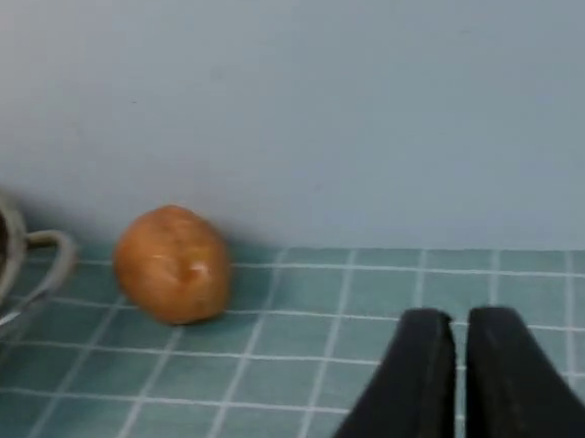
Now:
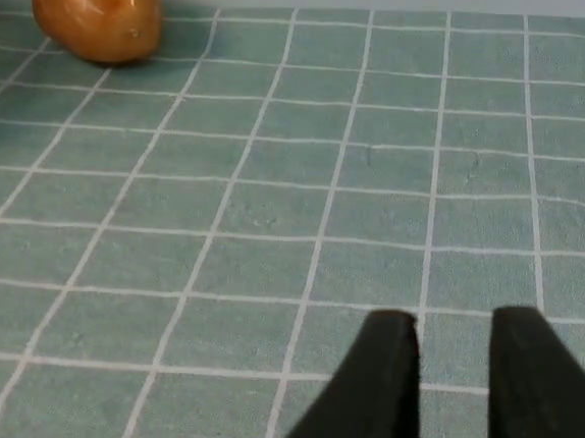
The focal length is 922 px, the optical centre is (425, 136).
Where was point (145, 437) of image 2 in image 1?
out of view
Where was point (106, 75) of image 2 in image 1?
[178, 334]
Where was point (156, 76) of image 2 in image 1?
[223, 334]
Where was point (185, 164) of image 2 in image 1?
out of view
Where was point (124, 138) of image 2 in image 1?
[194, 412]
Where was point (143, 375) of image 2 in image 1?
out of view
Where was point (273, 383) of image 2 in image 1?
out of view
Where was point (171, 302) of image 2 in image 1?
out of view
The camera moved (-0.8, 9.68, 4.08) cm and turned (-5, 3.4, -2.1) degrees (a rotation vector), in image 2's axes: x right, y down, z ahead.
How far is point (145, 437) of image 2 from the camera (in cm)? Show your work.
In image 1: out of view, so can't triangulate
Estimated depth ≈ 29.7 cm
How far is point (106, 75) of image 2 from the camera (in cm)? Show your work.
In image 1: (178, 334)
Lens distortion: small
Corrected for the turn = (178, 334) rotated by (5, -3.4, 2.1) degrees = (117, 244)
Parallax in y = 244 - 75 = 169 px
Pixels from centre = 244 - 136 = 108 px
Depth = (focal length × move down - pixels from centre × move ahead) / parallax = (922 × 9.68 - 108 × 4.08) / 169 = (8924.96 - 440.64) / 169 = 8484.32 / 169 = 50.2 cm
